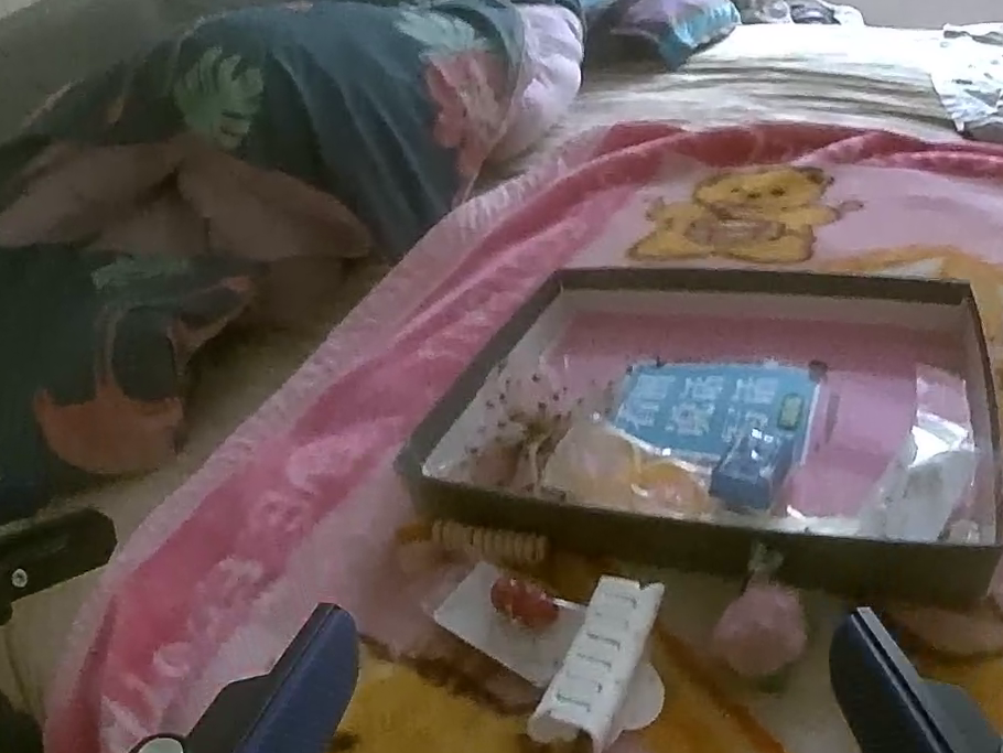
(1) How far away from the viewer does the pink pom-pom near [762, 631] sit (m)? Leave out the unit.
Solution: 0.247
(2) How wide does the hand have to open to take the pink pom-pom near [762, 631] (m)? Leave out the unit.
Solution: 0.039
